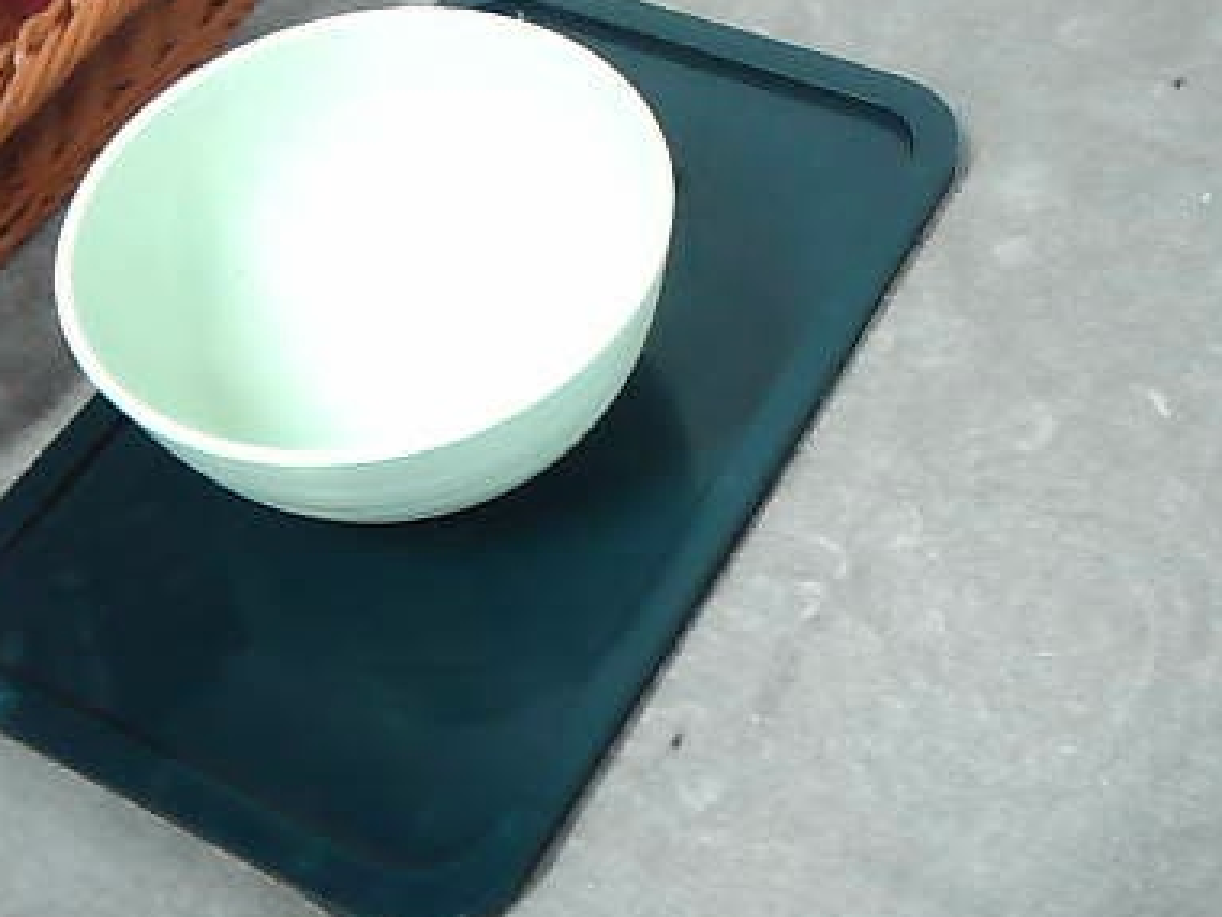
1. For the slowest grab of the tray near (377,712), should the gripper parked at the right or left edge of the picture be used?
right
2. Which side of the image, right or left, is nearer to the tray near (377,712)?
left
